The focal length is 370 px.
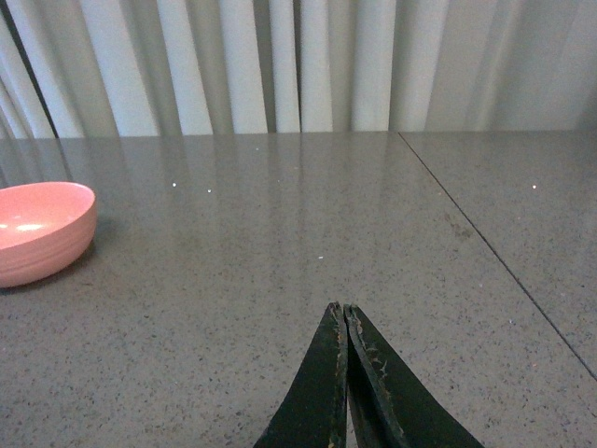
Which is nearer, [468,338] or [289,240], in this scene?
[468,338]

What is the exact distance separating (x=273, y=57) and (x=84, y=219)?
45.3 cm

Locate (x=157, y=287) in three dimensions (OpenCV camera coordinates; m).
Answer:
(-0.119, 0.050, 0.311)

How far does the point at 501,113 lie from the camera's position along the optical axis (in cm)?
72.2

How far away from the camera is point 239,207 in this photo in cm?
44.2

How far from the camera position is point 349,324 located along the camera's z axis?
0.088m

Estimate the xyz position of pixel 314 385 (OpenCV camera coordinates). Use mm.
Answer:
(3, 29, 68)

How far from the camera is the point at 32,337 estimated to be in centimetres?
26.3

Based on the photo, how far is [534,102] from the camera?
703 mm

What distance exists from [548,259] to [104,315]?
0.389 metres

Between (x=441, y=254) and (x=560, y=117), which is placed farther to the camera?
(x=560, y=117)

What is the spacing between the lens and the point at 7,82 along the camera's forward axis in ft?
2.156

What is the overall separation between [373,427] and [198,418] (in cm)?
17.5

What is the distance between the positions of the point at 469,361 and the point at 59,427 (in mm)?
251

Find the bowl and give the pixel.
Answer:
(38, 231)

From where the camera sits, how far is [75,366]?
24.2cm

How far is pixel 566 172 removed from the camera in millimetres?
527
